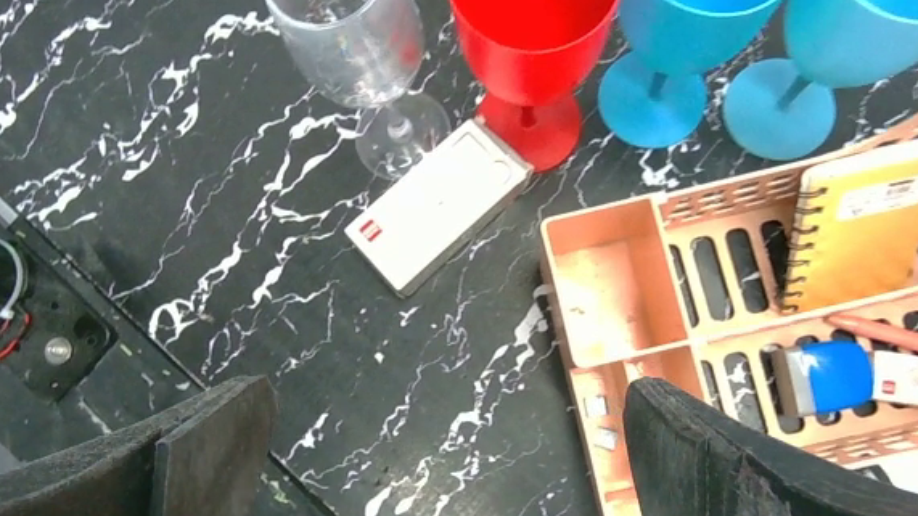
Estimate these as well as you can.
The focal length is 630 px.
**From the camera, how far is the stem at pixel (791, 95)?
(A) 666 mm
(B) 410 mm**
(B) 410 mm

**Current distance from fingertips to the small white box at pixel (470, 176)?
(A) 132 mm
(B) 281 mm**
(B) 281 mm

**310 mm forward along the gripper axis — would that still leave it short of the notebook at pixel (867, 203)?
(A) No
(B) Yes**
(A) No

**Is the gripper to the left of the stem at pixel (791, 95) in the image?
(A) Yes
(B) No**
(A) Yes

